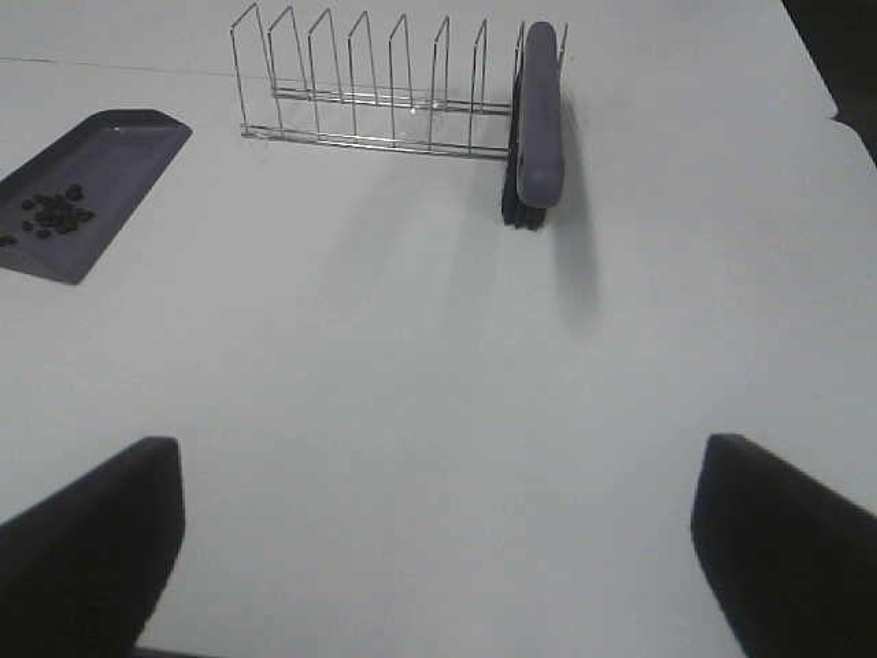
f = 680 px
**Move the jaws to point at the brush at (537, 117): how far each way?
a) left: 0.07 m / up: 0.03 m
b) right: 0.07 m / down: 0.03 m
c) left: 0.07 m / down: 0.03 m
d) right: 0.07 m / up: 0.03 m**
d

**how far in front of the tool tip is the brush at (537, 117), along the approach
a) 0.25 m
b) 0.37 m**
b

